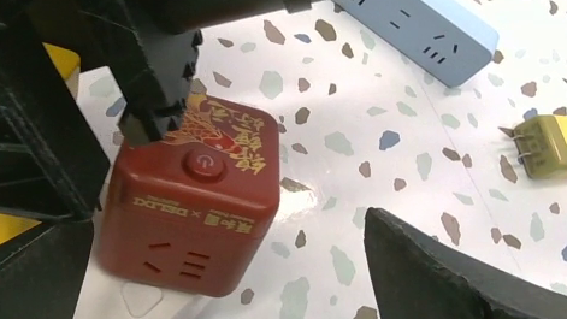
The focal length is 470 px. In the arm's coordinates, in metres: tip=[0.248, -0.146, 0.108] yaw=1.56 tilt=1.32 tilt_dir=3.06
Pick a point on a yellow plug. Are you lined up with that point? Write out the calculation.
Yellow plug: pixel (555, 145)
Going straight down, the gripper lands at: (226, 217)
Offset right in the image ≈ 0.241 m
Offset up in the image ≈ 0.093 m
Image right, in the arm's axes = (cos(yaw), sin(yaw)) = (cos(1.56), sin(1.56)) = (0.011, 1.000)
Image up, in the arm's axes = (-sin(yaw), cos(yaw)) = (-1.000, 0.011)
Move = offset right × image right + offset up × image up = 0.241 × (0.011, 1.000) + 0.093 × (-1.000, 0.011) = (-0.090, 0.242) m
New position = tip + move = (0.248, -0.146) + (-0.090, 0.242) = (0.158, 0.096) m
Length of the move = √((-0.090)² + 0.242²) = 0.258 m
Lined up (within 0.02 m)? 0.258 ≥ 0.02, so no
